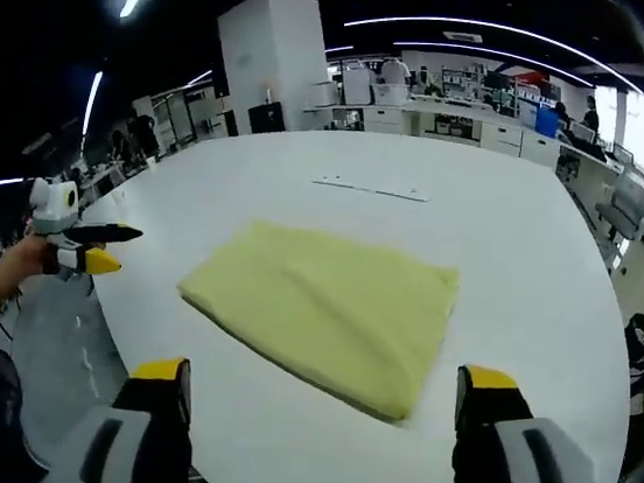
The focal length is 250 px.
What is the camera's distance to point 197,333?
27.8cm

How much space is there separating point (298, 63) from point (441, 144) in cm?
256.5

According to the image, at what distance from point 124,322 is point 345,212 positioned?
0.457 metres

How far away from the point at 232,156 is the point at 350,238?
872 millimetres

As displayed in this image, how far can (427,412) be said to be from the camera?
0.172 metres

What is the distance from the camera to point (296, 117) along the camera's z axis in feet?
8.917

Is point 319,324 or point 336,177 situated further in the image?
point 336,177

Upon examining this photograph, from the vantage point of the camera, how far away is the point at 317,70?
2772mm

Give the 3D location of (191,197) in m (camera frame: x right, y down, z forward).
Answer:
(-0.406, -0.141, 0.688)

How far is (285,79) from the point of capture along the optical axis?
95.19 inches

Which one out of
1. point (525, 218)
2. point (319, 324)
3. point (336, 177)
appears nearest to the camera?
point (319, 324)

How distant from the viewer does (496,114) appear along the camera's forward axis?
2127 millimetres

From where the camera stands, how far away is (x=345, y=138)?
101.3cm

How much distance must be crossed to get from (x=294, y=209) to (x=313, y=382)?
0.364m

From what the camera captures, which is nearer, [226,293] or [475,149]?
[226,293]

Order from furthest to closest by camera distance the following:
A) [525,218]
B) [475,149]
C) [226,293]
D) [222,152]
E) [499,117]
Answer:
1. [499,117]
2. [222,152]
3. [475,149]
4. [525,218]
5. [226,293]

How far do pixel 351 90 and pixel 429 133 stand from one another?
2552 mm

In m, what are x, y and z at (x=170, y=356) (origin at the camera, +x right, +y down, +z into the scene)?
(-0.194, 0.146, 0.248)

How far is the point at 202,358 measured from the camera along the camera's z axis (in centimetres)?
24.6

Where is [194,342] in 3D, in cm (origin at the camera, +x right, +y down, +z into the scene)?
(-16.4, 12.8, 26.6)

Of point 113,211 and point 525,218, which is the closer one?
point 525,218

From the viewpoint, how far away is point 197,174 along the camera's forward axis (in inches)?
35.82

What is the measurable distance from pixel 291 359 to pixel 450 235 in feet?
1.054
